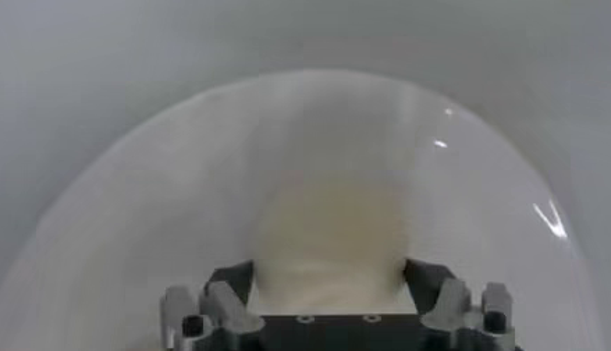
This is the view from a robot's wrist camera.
From the viewpoint of this photo, the spot at pixel (394,326) is 6.4 inches away.
From the spot at pixel (288,191) to the spot at pixel (394,326) it is 3.5 inches.
Seen from the camera, the spot at pixel (145,103) lies at a depth of 8.9 inches.
The depth of the spot at pixel (117,255) is 8.3 inches.
